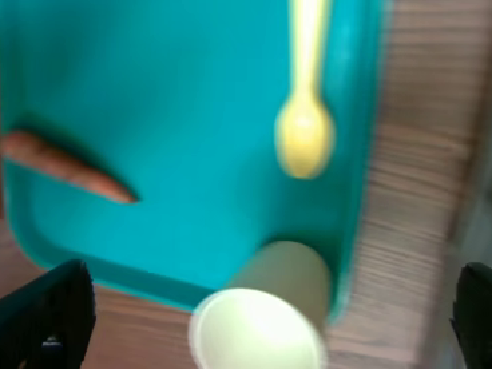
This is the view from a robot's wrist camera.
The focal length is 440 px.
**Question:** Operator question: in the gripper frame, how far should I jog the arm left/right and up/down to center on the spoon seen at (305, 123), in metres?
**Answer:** It's 0.020 metres to the right and 0.045 metres down.

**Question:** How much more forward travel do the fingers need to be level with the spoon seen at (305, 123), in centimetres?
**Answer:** 18.7 centimetres more.

